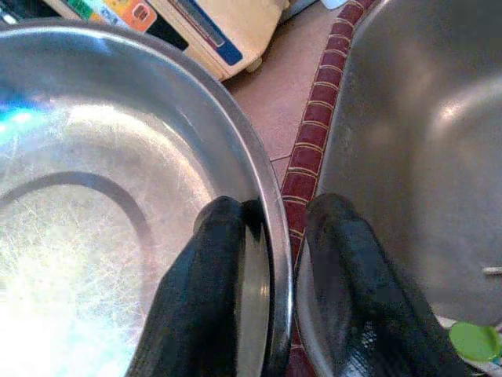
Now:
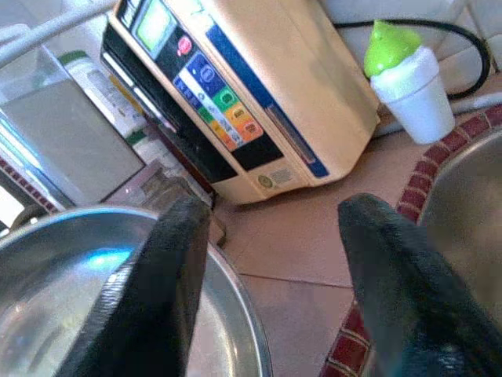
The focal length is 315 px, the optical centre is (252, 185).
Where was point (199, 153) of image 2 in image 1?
hidden
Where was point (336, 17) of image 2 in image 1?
out of view
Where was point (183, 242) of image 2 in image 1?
on the gripper
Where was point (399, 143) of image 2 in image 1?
[312, 16]
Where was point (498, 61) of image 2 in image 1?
out of view
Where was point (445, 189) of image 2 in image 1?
[363, 49]
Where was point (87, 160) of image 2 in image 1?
out of view
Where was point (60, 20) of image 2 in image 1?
out of view
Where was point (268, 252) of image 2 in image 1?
hidden
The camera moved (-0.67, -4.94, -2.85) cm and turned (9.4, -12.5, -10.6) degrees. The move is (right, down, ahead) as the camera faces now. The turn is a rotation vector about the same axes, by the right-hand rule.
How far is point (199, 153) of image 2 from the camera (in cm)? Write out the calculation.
In image 1: hidden, so can't triangulate
Depth: about 42.2 cm
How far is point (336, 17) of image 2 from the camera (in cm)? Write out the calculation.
In image 1: out of view, so can't triangulate
Depth: about 37.0 cm
